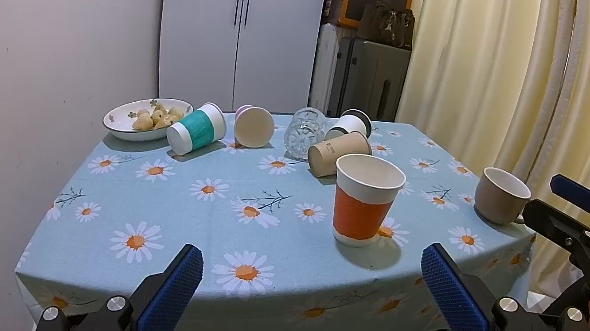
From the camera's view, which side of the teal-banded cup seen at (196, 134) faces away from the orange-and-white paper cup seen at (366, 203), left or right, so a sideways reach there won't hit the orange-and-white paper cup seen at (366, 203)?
left
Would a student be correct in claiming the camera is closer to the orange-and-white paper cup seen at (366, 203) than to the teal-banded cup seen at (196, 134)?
yes
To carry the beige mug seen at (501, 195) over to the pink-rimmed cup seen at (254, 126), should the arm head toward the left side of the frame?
yes
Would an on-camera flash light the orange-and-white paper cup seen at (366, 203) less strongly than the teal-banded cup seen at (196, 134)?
no
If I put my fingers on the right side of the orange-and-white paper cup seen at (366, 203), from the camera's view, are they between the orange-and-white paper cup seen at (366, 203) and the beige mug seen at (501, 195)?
yes
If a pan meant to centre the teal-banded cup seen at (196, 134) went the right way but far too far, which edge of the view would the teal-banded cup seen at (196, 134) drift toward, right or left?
right
